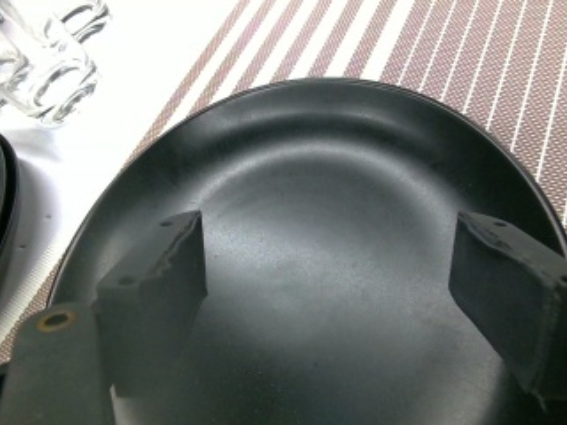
The surface at (229,323) sits 16.8 cm from the camera.
The surface at (85,110) sits 28.9 cm from the camera.
The surface at (426,200) sits 16.5 cm from the camera.
The surface at (475,154) sits 15.6 cm from the camera.
The surface at (273,406) sits 14.6 cm from the camera.
The surface at (186,170) sits 20.7 cm from the camera.
The surface at (307,176) sits 19.1 cm from the camera.
distance from the surface at (85,110) to the surface at (475,154) is roughly 26.7 cm
